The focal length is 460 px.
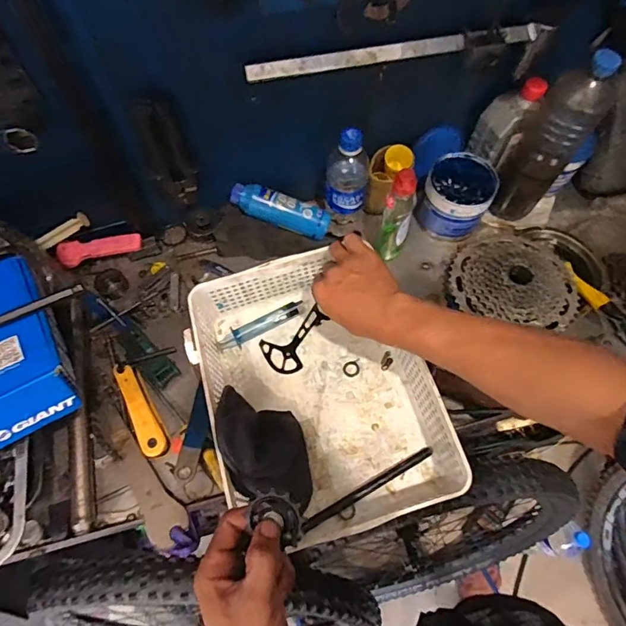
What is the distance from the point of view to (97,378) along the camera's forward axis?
0.628 metres

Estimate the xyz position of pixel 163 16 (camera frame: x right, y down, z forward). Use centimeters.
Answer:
(-14.8, -29.5, 45.3)

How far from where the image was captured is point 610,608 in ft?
3.843

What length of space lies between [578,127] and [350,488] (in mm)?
533

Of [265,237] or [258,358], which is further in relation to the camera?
[265,237]

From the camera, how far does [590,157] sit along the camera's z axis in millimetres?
717

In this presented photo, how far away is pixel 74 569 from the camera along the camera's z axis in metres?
0.733

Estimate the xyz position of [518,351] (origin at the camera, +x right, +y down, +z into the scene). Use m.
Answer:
(0.178, 0.034, 0.395)

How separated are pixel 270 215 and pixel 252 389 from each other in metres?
0.262

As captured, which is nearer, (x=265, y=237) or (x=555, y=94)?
(x=555, y=94)

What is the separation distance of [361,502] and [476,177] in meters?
0.513

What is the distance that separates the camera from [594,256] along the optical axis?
0.712m

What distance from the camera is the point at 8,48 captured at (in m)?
0.450

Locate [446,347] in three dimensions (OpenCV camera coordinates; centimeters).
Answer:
(12.9, 3.4, 44.1)

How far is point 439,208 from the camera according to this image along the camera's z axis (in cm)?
67.5

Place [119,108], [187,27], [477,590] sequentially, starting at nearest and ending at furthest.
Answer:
[187,27], [119,108], [477,590]

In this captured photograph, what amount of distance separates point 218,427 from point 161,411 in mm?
146

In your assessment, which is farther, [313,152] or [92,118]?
[313,152]

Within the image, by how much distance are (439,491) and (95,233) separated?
598 millimetres

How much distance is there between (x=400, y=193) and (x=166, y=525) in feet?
1.639

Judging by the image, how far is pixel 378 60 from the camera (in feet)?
1.798

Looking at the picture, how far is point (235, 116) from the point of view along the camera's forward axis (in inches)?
23.28

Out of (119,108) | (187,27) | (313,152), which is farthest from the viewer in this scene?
(313,152)
